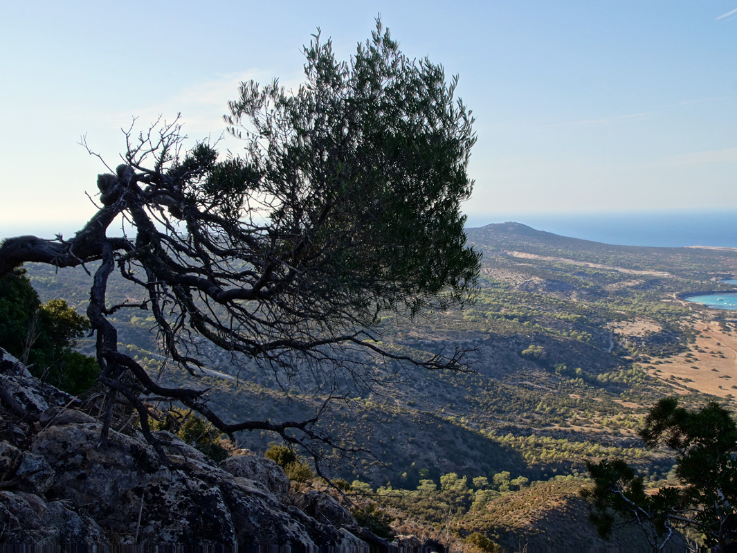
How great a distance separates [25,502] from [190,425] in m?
11.5

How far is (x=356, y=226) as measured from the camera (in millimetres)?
5245

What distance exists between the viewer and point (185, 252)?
18.4 ft

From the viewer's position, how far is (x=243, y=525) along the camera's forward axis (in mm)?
4639

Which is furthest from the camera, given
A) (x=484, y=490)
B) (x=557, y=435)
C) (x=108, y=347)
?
(x=557, y=435)

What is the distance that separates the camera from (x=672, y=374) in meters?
64.7

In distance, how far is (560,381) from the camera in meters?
59.4

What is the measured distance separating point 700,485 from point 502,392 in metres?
46.2

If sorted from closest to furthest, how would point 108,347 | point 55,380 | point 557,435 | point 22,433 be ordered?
point 108,347 → point 22,433 → point 55,380 → point 557,435

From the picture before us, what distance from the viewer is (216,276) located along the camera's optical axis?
18.1 ft

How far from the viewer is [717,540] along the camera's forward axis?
6720 millimetres

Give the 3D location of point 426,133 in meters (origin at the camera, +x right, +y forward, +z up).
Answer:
(0.83, 6.02, 2.04)

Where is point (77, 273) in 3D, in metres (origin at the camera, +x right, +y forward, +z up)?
(-35.66, 51.59, 0.45)

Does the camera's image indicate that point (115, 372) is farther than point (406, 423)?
No

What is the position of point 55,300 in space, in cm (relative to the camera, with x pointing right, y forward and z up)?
(-1287, 1734, -99)

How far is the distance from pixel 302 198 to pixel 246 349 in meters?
2.13

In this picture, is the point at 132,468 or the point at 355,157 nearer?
the point at 132,468

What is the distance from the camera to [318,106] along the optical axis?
6.07 meters

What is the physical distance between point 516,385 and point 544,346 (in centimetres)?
1229

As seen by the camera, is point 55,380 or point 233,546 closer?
point 233,546

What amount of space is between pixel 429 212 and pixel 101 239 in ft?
13.8

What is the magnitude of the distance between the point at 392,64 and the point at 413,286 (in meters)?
3.32

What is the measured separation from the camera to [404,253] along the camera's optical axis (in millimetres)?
5471
